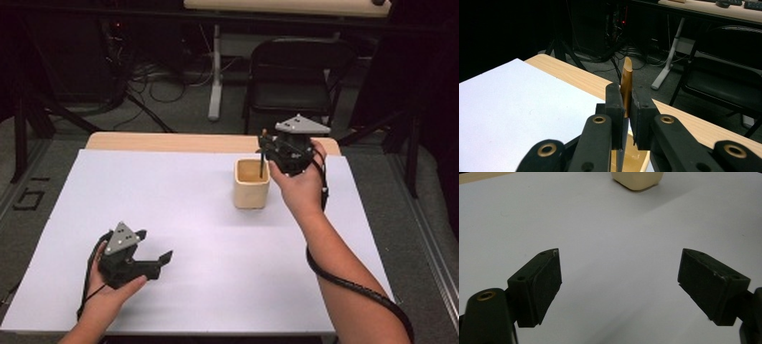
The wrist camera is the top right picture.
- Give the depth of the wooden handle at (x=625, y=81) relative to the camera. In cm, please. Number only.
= 9.3
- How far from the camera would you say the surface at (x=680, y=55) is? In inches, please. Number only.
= 68.3
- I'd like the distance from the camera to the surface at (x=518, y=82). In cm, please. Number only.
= 46.0
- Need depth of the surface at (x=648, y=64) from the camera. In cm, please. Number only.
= 181.9
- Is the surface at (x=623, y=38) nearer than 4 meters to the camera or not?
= yes
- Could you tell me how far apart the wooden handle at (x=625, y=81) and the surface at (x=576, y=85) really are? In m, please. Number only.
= 0.417
